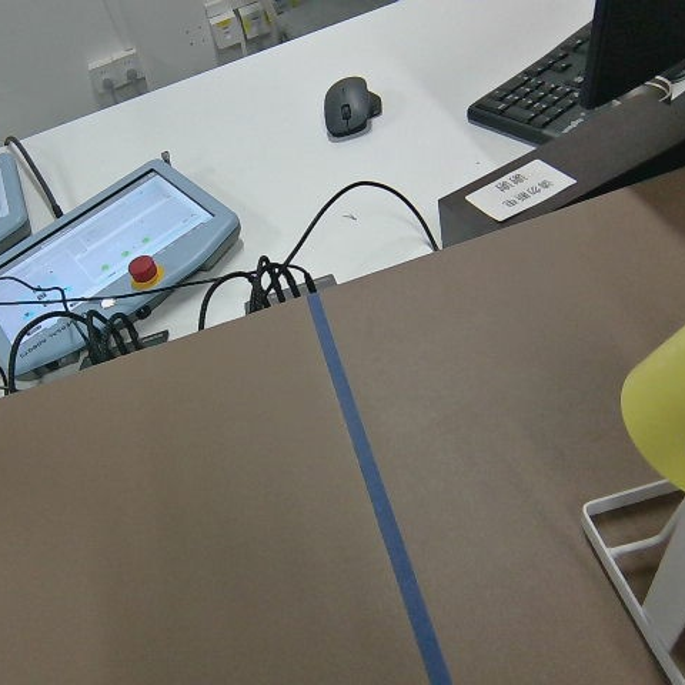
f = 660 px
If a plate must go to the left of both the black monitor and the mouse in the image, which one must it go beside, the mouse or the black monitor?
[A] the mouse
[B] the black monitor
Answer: A
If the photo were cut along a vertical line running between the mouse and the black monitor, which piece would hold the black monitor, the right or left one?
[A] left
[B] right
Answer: B
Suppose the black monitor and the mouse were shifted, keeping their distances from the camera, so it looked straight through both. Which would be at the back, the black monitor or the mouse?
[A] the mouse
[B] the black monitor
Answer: A
